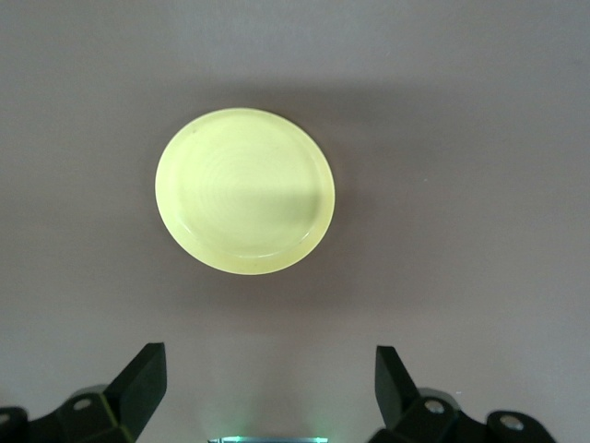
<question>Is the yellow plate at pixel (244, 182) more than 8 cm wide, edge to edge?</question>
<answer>yes</answer>
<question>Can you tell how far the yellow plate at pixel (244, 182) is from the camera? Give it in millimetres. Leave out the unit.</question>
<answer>381</answer>
